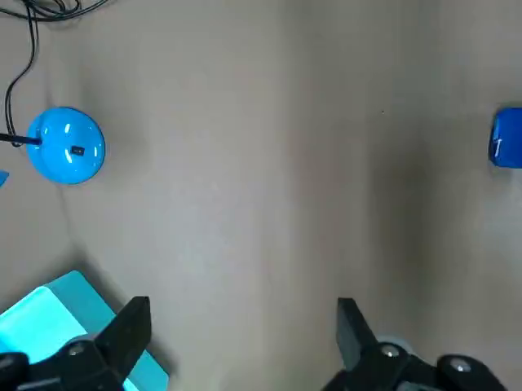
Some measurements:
Query: Relative to the hand, does the screw at [459, 364] fall on the left or right?
Result: right
